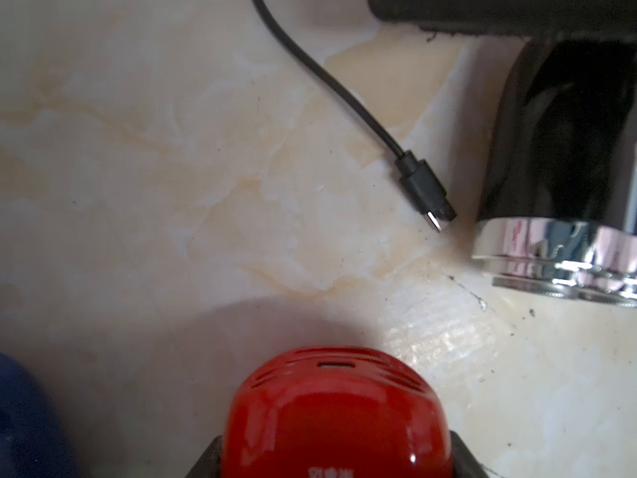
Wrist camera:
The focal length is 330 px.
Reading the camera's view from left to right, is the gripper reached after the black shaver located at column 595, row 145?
No.
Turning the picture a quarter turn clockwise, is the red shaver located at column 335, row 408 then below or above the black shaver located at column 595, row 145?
Above.
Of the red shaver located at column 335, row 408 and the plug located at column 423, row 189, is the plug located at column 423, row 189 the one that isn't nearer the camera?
Yes.
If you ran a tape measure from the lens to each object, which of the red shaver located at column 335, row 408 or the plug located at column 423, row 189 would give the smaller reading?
The red shaver.
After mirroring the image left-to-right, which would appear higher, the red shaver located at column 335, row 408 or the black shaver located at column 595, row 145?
The black shaver.
